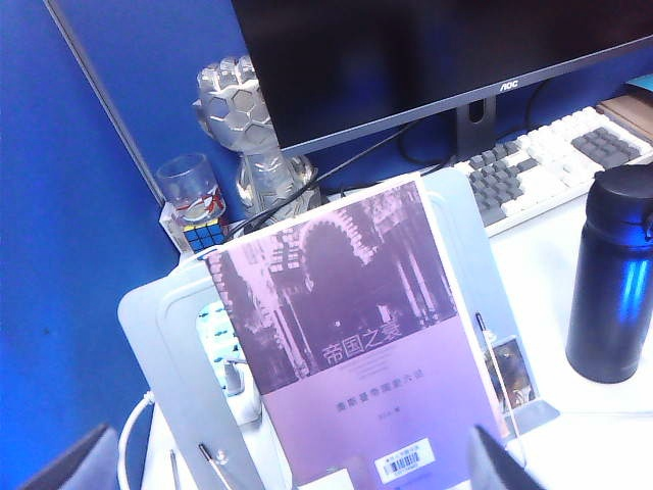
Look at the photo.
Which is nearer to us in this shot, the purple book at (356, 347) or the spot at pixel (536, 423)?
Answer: The purple book at (356, 347)
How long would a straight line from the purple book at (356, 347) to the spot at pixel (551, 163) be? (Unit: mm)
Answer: 508 mm
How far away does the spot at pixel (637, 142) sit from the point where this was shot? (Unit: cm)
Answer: 67.2 cm
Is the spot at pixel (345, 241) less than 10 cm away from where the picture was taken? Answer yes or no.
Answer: No
